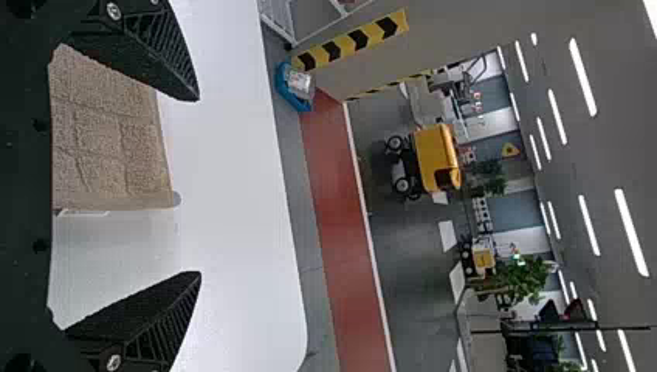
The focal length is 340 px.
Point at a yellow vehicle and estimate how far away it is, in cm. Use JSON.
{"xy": [425, 160], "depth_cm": 384.5}
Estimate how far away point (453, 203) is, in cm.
894.1
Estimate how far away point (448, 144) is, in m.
3.768
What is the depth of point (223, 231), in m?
0.303
